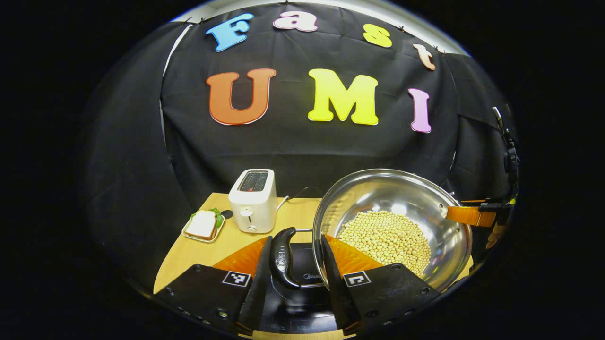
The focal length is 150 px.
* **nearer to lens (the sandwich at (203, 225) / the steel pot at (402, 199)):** steel pot
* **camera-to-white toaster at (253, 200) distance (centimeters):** 37.9
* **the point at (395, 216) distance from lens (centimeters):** 22.7
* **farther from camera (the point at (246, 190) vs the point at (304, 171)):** point at (304, 171)
